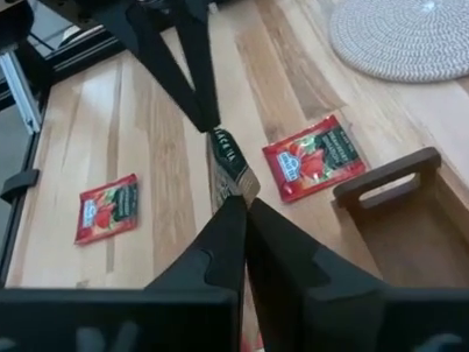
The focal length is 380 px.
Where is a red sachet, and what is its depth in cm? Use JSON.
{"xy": [315, 160], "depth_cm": 33.8}
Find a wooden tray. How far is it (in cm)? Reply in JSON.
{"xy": [434, 248], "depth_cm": 25.5}
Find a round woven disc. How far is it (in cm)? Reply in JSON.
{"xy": [442, 14], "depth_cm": 37.3}
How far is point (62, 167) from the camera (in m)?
0.496
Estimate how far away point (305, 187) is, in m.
0.328
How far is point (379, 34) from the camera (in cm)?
39.2
